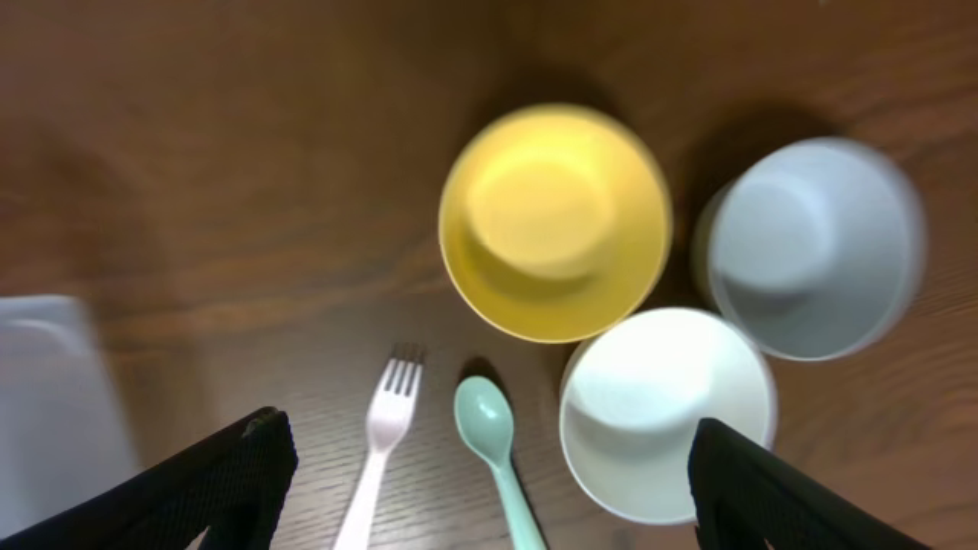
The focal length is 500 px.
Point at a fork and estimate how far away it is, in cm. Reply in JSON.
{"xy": [395, 394], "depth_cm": 29.8}
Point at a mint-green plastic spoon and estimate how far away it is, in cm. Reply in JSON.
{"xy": [483, 414], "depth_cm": 29.9}
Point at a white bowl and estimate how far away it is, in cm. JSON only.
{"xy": [670, 372], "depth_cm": 31.5}
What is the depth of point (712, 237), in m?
0.271
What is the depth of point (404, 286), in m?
0.299
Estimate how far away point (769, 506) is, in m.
0.066
